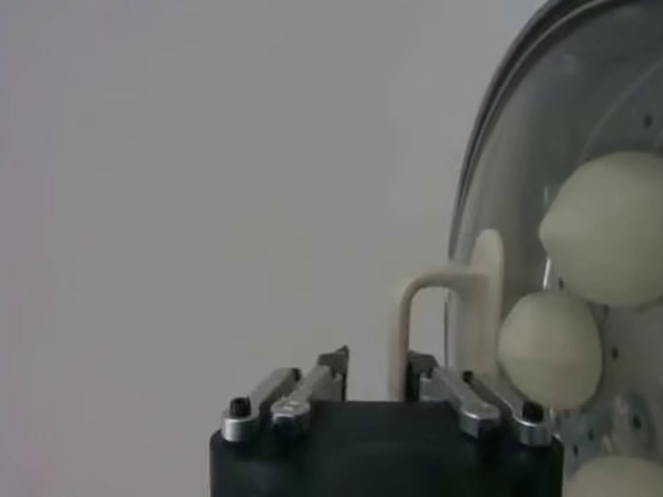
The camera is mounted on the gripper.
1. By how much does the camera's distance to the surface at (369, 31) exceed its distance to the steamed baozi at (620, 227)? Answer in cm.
29.1 centimetres.
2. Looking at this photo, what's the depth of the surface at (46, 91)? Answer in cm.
45.4 centimetres.
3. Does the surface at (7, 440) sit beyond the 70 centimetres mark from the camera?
Nope.
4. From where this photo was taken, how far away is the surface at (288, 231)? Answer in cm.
48.8 centimetres.
